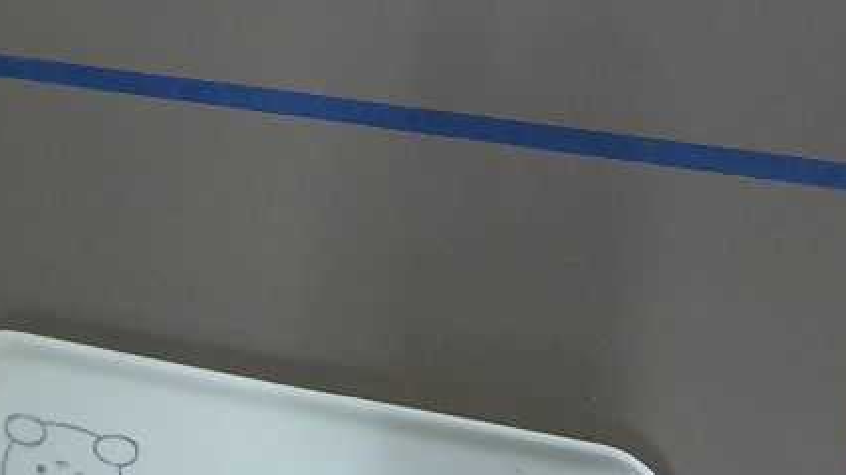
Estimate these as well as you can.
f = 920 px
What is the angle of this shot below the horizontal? 78°
